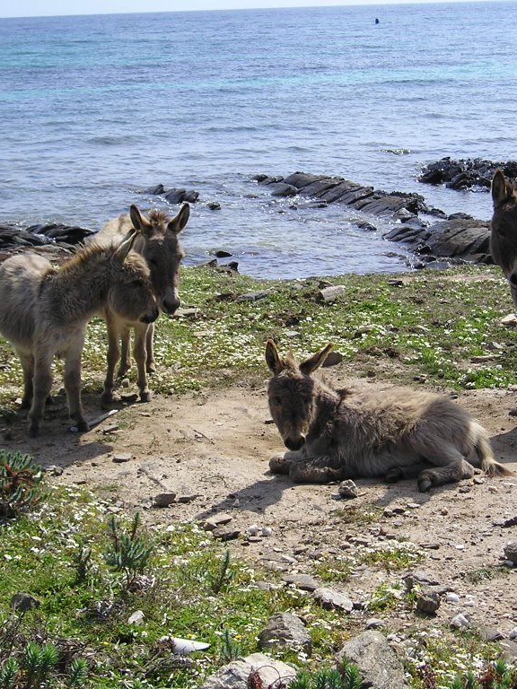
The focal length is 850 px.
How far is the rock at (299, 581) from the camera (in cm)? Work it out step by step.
Endpoints: (283, 578), (320, 585)
Real span: about 29.0 cm
Span in the image = sqrt((320 - 283)^2 + (585 - 578)^2) = 38 px
Depth = focal length * real span / span in the image = 850 * 29.0 / 38 = 648.7 cm
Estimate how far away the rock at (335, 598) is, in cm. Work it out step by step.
Endpoints: (312, 593), (353, 607)
Real span: about 31.0 cm
Span in the image = sqrt((353 - 312)^2 + (607 - 593)^2) = 43 px
Depth = focal length * real span / span in the image = 850 * 31.0 / 43 = 612.8 cm
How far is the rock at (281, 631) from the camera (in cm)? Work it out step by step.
Endpoints: (257, 636), (310, 636)
Real span: about 34.1 cm
Span in the image = 310 - 257 = 53 px
Depth = focal length * real span / span in the image = 850 * 34.1 / 53 = 546.9 cm
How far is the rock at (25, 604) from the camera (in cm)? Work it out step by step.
Endpoints: (11, 602), (40, 602)
Real span: about 20.4 cm
Span in the image = 40 - 11 = 29 px
Depth = focal length * real span / span in the image = 850 * 20.4 / 29 = 597.9 cm
